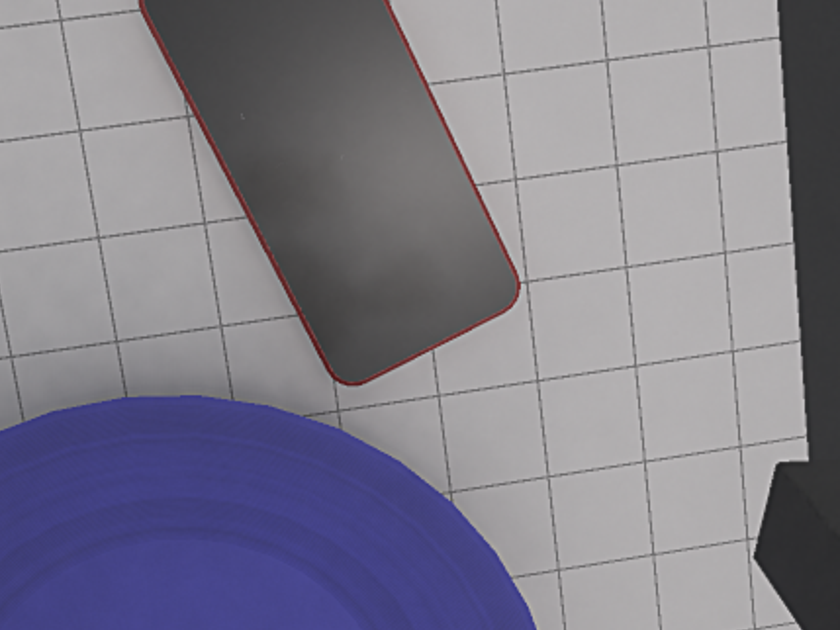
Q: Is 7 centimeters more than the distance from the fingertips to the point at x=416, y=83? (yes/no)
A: no
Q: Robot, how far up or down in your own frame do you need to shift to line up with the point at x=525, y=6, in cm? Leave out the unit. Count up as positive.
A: 4
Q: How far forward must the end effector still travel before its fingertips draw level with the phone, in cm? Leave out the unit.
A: 17
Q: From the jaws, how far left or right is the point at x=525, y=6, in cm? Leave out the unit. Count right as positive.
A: 6
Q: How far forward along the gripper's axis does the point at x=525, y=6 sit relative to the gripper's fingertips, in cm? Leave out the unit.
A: 19
